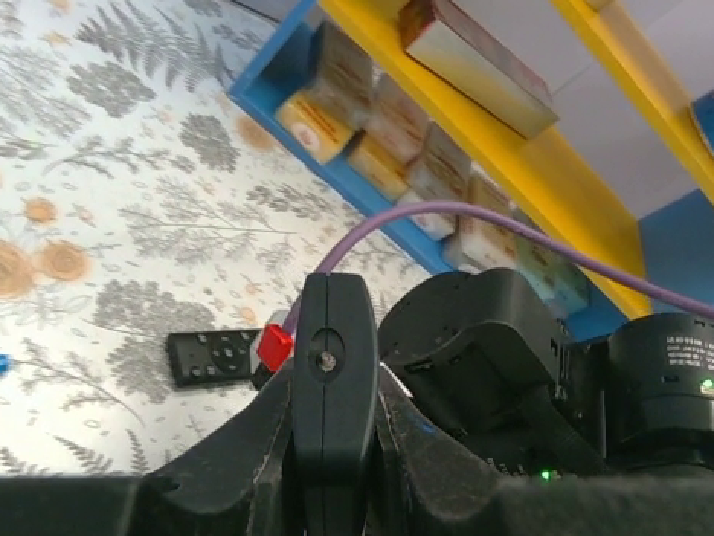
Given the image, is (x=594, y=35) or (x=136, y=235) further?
(x=594, y=35)

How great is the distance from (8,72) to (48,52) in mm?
43

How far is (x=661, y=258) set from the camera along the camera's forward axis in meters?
0.722

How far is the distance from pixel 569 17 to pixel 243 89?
11.47 inches

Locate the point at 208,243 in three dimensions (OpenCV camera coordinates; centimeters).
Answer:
(-11.9, -1.9, 48.0)

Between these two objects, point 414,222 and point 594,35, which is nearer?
point 594,35

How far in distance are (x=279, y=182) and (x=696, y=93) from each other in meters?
0.616

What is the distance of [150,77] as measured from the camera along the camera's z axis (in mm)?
525

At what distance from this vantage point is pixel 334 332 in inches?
3.77

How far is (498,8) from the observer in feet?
2.797

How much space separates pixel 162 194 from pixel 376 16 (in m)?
0.249

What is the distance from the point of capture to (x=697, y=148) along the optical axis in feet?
1.826

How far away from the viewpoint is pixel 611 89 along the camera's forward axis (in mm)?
906

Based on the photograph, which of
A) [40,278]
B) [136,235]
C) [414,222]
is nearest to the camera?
[40,278]

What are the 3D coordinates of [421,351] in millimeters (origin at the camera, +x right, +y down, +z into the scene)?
(27, 35, 250)

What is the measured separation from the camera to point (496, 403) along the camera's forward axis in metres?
0.258

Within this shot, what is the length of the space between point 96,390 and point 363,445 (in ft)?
1.062

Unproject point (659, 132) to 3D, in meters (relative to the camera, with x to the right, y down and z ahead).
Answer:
(0.256, -0.114, 0.516)

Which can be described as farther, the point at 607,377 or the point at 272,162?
the point at 272,162

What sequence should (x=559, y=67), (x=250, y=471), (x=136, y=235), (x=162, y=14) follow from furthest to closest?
(x=559, y=67)
(x=162, y=14)
(x=136, y=235)
(x=250, y=471)

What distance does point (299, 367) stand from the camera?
93 mm

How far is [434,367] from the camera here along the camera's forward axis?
250 mm
